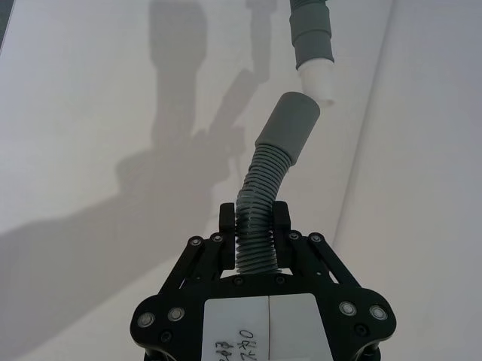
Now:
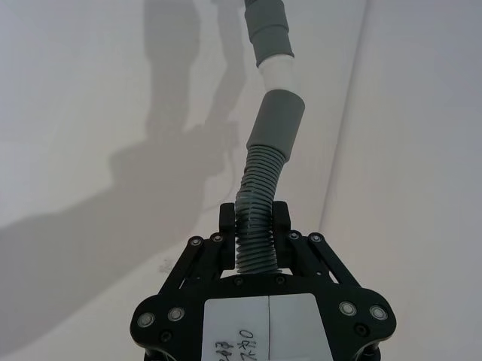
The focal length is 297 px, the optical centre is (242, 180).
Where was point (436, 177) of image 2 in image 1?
[457, 188]
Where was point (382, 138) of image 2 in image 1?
[404, 146]
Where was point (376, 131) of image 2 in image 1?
[399, 139]
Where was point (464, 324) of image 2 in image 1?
out of view
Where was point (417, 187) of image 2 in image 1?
[437, 197]
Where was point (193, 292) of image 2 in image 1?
on the gripper
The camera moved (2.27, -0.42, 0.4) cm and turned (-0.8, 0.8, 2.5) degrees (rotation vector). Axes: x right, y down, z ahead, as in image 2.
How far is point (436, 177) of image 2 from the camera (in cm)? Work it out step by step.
Same point in image 1: (457, 188)
Lens distortion: small
With the camera's turn undone = (457, 188) rotated by (0.8, -0.8, -2.5) degrees = (451, 175)
Disparity in x = 451 − 436 = 15 px
Pixels from centre = 451 − 242 = 209 px
Depth = (focal length × move right − pixels from centre × move ahead) / disparity = (297 × 2.27 − 209 × 0.4) / 15 = (674.19 − 83.6) / 15 = 590.59 / 15 = 39.4 cm
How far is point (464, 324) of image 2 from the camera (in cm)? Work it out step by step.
Same point in image 1: out of view, so can't triangulate
Depth ≈ 34.8 cm
